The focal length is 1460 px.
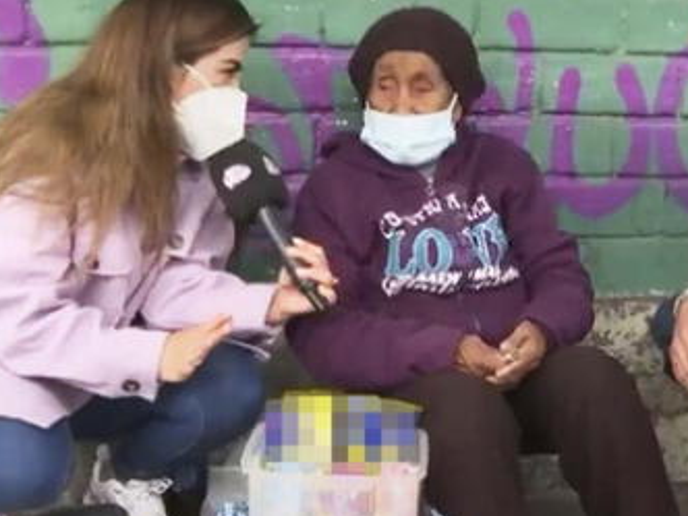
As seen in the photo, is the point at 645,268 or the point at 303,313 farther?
the point at 645,268

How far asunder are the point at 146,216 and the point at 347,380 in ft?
1.74

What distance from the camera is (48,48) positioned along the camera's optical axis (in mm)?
3498

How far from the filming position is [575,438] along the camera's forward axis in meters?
2.94

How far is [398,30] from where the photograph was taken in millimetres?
3235

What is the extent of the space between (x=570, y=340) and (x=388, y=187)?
20.7 inches

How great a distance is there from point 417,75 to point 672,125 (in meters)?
0.84

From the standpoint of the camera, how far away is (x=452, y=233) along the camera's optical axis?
320cm

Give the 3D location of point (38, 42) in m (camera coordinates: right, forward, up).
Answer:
(-0.72, 3.49, 0.51)

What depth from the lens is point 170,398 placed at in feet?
10.1

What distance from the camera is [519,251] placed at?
327 centimetres

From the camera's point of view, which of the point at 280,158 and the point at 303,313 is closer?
the point at 303,313

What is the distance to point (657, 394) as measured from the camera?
3785 millimetres

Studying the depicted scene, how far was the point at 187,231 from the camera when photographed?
310 centimetres

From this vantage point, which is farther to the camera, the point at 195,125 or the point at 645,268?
the point at 645,268

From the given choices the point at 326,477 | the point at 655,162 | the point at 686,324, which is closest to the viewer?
the point at 326,477

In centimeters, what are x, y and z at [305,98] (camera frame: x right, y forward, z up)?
(-9, 358, 39)

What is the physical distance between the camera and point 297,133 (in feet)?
11.8

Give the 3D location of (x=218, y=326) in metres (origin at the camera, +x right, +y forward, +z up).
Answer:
(-0.24, 2.84, -0.13)

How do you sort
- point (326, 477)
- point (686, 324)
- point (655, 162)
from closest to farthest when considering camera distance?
point (326, 477) → point (686, 324) → point (655, 162)

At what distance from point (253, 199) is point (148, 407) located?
0.52m

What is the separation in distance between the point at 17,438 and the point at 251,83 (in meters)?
1.12

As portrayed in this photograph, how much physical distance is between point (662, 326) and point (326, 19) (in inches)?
42.7
